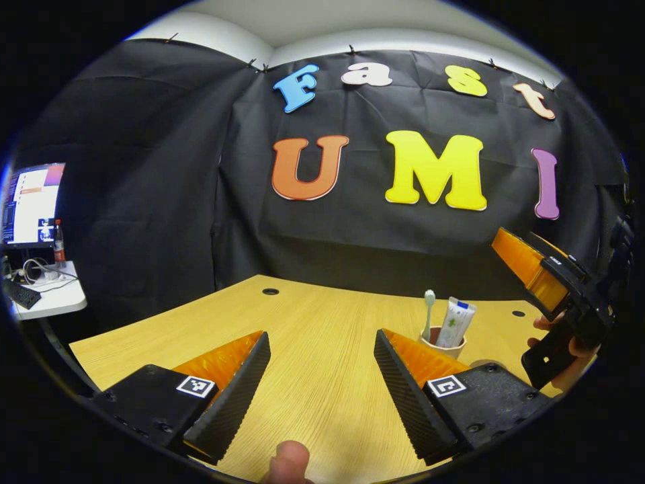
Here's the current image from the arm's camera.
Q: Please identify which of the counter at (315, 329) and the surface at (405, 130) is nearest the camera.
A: counter at (315, 329)
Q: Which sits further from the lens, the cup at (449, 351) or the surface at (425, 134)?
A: surface at (425, 134)
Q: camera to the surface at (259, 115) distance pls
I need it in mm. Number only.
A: 749
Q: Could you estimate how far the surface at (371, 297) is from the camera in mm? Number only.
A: 655
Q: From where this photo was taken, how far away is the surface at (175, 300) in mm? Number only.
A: 630
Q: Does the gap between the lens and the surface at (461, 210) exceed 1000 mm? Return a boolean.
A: False
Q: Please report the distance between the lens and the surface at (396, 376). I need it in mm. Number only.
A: 89
